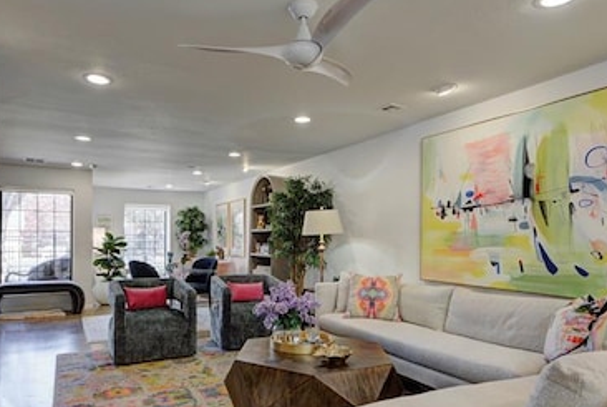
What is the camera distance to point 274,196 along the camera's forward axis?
20.1 feet

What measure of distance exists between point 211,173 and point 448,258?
5.06 m

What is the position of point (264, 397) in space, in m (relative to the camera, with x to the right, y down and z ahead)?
(-0.23, 1.15, 2.44)

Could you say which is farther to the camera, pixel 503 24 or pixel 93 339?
pixel 93 339

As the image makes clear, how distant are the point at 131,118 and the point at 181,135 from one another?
28.6 inches

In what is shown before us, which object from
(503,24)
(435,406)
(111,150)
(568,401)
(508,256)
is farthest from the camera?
(111,150)

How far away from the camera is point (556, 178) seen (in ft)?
10.5

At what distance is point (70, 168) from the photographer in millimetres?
7284

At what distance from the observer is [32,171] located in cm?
709

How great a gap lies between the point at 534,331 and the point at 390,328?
1.15 meters

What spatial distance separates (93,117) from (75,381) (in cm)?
249

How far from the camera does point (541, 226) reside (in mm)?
3241

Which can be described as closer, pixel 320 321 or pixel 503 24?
pixel 503 24

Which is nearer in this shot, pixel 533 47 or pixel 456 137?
pixel 533 47

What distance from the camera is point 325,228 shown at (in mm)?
5148

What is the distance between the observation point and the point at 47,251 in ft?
23.5

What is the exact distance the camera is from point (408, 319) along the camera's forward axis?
3.96m

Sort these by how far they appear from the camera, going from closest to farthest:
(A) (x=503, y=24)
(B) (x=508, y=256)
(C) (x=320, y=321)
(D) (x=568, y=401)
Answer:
(D) (x=568, y=401)
(A) (x=503, y=24)
(B) (x=508, y=256)
(C) (x=320, y=321)

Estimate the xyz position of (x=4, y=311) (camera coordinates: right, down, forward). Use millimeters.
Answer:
(-4615, 1677, 6506)

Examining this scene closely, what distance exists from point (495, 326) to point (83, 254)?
649 centimetres

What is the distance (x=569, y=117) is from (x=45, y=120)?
4.63 metres

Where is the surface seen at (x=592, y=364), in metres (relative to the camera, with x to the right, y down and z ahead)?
(0.93, 0.52, 1.37)

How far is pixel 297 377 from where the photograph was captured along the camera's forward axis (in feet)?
7.77
